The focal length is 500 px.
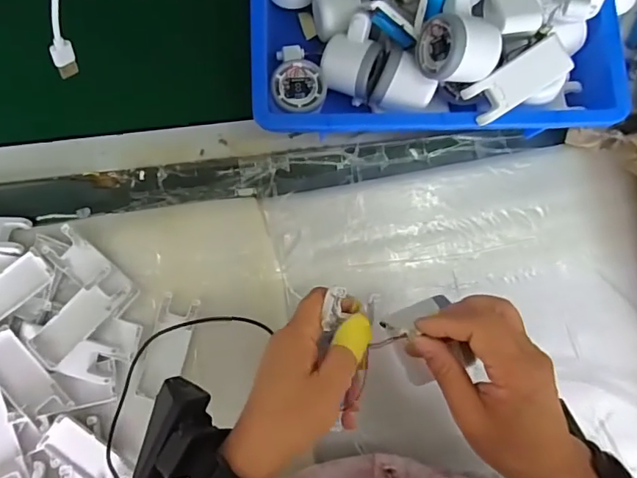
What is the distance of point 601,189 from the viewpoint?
55.6cm

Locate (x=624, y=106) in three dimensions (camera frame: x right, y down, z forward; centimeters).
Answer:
(29.3, -13.1, 51.1)

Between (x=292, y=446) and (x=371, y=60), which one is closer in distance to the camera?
(x=292, y=446)

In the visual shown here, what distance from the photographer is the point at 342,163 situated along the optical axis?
555mm

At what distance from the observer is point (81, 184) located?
0.511 m

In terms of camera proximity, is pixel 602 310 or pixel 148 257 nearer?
pixel 148 257

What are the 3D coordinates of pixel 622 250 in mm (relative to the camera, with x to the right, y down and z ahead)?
(308, 9, 555)

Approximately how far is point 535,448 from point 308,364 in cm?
14.3

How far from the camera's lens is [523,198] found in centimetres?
56.1

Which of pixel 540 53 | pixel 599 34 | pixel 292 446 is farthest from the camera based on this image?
pixel 599 34

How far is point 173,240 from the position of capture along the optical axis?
49.9cm

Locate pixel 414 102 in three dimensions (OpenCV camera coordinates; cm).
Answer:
(9.3, -13.6, 49.7)

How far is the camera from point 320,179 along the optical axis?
541mm

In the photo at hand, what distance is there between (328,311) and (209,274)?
0.608ft

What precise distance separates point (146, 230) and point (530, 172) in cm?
41.3

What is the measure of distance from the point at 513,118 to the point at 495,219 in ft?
0.356

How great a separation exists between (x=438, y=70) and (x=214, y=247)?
0.275m

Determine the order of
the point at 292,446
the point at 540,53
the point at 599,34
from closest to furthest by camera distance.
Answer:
the point at 292,446, the point at 540,53, the point at 599,34

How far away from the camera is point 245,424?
0.338 meters

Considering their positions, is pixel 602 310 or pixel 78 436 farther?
pixel 602 310

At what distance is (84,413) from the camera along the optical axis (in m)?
0.483

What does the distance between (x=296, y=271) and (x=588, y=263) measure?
30.3 centimetres

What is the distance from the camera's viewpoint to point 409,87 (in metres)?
0.488
